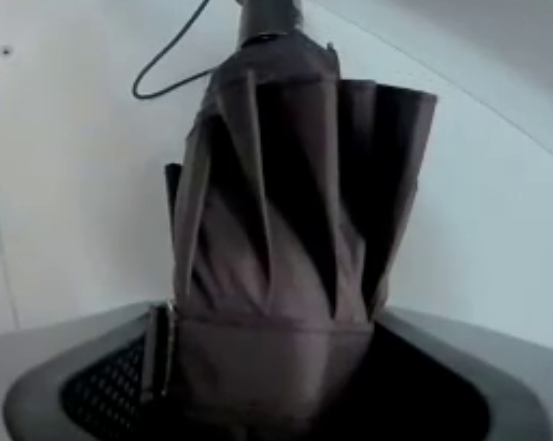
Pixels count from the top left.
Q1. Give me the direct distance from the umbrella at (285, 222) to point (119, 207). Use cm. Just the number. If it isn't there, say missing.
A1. 12.7

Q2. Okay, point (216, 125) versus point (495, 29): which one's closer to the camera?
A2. point (216, 125)

